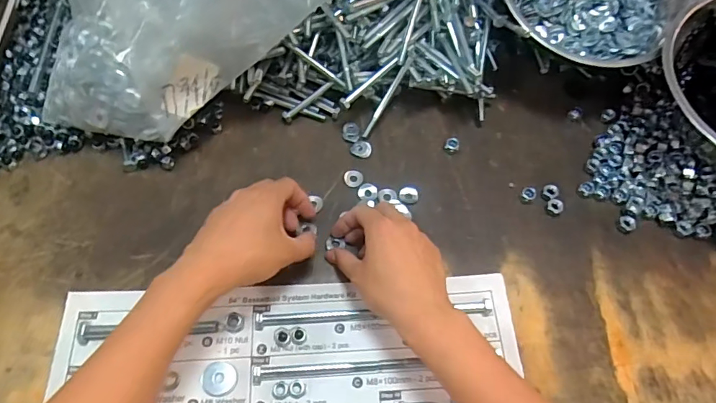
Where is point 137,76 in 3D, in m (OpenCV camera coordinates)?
(-0.210, -0.119, 0.454)

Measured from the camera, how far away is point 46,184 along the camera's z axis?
48.6 centimetres

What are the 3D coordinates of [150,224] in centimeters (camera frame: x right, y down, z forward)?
(-20.6, 2.3, 47.3)

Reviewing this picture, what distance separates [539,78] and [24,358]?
615 mm

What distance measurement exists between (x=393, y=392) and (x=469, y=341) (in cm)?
9.7

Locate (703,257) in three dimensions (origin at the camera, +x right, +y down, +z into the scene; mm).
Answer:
(355, 58, 489)

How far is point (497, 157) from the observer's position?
53.2cm

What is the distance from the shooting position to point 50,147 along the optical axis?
0.499 meters

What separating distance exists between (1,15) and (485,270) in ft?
1.977

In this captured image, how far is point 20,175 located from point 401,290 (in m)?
0.411

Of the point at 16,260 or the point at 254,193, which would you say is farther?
the point at 16,260

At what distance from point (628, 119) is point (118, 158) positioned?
0.574m

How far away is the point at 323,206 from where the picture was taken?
1.607 feet

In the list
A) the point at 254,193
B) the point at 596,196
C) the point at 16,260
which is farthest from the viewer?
the point at 596,196

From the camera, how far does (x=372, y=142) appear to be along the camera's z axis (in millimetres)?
531

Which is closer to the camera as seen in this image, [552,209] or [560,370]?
[560,370]

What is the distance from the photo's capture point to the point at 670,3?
537 mm

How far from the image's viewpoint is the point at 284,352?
417mm

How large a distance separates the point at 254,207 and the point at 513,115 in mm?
336

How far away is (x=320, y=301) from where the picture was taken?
1.447ft

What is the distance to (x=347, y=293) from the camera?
44.6 cm

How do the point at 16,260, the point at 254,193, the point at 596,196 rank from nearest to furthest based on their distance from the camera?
the point at 254,193 → the point at 16,260 → the point at 596,196

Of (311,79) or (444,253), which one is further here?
(311,79)
